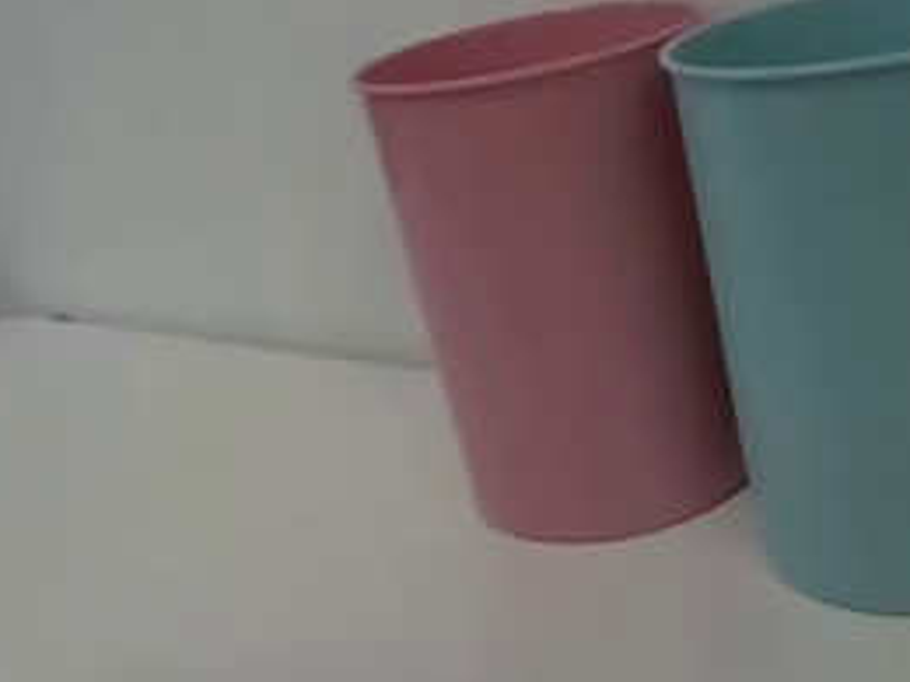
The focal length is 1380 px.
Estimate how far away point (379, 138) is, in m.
0.60
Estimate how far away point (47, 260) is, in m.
1.11
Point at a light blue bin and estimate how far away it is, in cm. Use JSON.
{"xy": [904, 257], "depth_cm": 48.1}
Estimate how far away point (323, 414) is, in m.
0.86
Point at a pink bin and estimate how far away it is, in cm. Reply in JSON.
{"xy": [547, 218], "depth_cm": 58.0}
